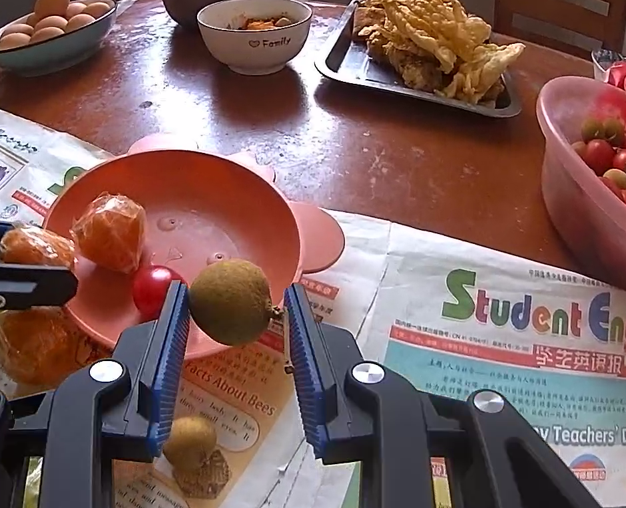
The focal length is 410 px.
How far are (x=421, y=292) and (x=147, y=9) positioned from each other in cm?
59.1

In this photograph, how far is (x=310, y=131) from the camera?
0.316 metres

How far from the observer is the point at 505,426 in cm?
7.0

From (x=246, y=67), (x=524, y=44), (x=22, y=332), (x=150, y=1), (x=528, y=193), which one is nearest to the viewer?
(x=22, y=332)

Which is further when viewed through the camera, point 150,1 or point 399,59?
point 150,1

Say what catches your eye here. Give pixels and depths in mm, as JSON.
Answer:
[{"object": "tomato", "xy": [152, 288], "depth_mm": 185}, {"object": "small brown fruit", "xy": [232, 302], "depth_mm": 116}]

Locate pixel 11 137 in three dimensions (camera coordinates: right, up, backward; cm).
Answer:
(-26.9, 9.9, -28.4)

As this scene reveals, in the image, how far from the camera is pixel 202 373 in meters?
0.185

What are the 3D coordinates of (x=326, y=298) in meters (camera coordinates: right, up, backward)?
(0.008, -0.023, -0.216)

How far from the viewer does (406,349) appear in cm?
20.2

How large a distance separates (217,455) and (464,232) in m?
0.196

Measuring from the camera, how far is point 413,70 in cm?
35.3

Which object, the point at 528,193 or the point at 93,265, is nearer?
the point at 93,265

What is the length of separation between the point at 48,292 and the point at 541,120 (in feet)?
0.964

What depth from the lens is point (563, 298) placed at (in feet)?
0.695

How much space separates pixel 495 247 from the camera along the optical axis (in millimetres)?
250

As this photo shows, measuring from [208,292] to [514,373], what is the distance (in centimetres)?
16.8

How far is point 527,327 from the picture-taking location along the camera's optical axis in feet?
0.681
